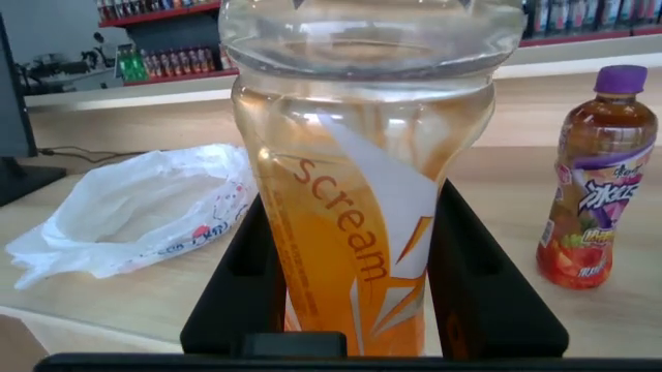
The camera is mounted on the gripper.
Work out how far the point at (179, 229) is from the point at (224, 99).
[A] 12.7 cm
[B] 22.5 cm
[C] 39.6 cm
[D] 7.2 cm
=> [C]
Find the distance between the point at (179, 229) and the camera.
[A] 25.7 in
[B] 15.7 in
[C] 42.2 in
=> [B]
